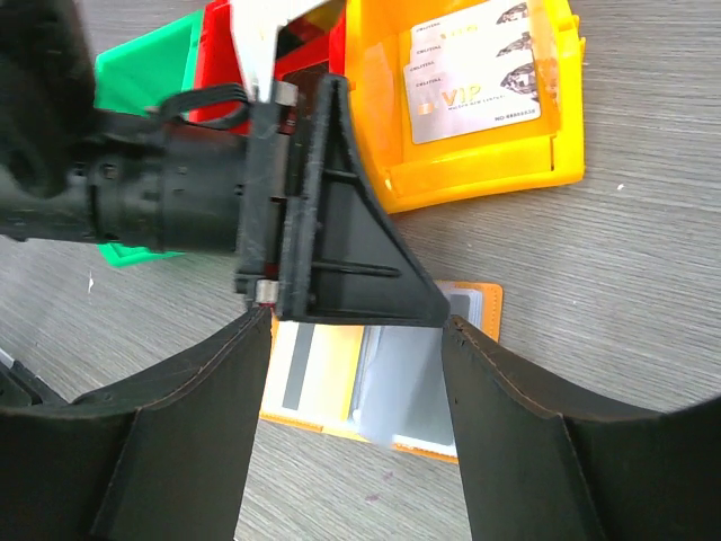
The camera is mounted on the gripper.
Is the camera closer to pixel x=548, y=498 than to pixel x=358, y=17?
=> yes
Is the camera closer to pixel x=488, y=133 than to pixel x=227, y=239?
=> no
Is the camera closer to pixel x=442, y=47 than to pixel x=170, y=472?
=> no
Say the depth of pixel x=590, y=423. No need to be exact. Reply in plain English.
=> It's 0.06 metres away.
